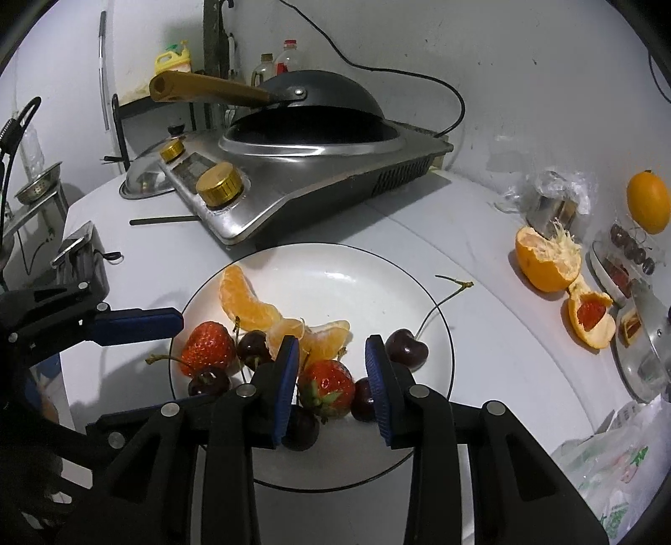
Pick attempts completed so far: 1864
**Question:** What depth would a depth sensor at the camera report for the spot at pixel column 252, row 357? Use a full sentence.
**Answer:** The depth of the spot at pixel column 252, row 357 is 5.7 inches.

**Question:** is the plate at column 378, row 268 nearer to camera compared to the spot at pixel column 281, row 473
**Answer:** No.

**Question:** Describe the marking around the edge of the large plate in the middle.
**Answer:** A thin dark line runs around its rim.

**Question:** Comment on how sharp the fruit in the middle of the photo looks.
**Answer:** The fruit looks fairly sharp and is easy to make out.

**Question:** Give me the depth of the worktop at column 482, row 336. Use a full sentence.
**Answer:** In this image, the depth of the worktop at column 482, row 336 is roughly 7.6 inches.

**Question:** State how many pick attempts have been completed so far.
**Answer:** 1864 pick attempts

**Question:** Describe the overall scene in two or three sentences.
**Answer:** A black gripper reaches over a white plate of cherries, strawberries and orange segments on a white table. Behind the plate is a metal stove with gold knobs and a dark pan with a wooden handle. Orange peel, plastic bags and metal bowls sit to the right, against a pale wall.

